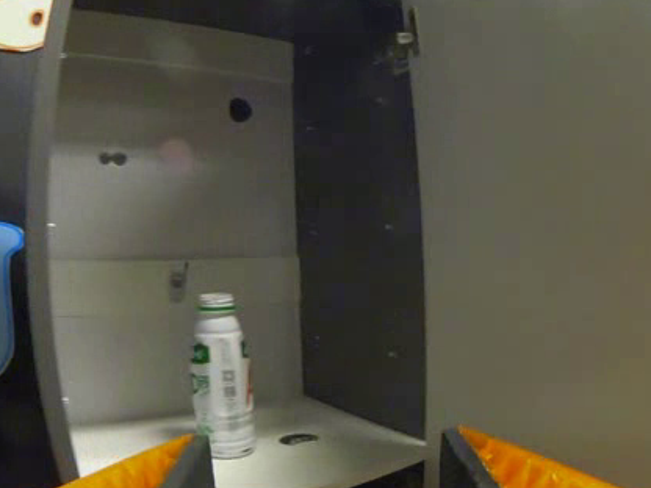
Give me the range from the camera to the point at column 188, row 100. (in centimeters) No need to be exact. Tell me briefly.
The distance between the lens and the point at column 188, row 100 is 64 cm.
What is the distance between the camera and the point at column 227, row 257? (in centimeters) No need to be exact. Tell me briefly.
Looking through the camera, the point at column 227, row 257 is about 67 cm away.
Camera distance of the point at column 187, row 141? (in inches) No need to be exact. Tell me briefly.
The camera sees the point at column 187, row 141 at a depth of 25 in.
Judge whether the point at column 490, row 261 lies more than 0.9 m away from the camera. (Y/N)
N
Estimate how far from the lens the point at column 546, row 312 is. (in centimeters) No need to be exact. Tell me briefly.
From the lens, the point at column 546, row 312 is about 33 cm away.
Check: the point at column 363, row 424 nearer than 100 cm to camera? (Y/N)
Y
